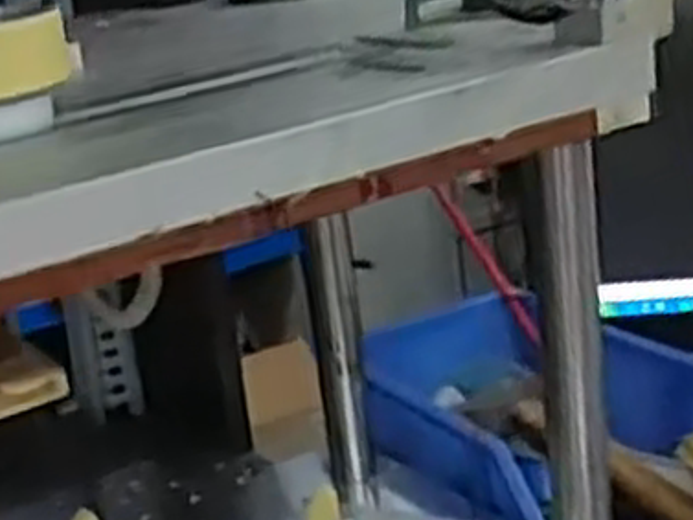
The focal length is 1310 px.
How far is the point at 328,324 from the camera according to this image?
0.69m

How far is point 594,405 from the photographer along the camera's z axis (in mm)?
535

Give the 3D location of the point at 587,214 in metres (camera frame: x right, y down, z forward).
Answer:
(0.093, -0.018, 0.517)

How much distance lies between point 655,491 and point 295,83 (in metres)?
0.33

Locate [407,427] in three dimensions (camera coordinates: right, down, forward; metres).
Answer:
(0.033, 0.093, 0.725)

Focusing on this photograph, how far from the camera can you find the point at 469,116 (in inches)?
14.01

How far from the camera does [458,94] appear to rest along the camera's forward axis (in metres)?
0.35

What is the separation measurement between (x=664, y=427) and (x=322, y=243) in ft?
0.73

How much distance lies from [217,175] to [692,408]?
0.46 meters

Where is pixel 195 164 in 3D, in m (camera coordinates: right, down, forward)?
(-0.037, -0.023, 0.321)

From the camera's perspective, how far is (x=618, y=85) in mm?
387

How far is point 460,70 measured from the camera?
0.37m

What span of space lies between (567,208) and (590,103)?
0.443ft

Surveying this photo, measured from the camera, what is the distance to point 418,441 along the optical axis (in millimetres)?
721

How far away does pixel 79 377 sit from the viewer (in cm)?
81.5

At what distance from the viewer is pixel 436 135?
34.9 cm
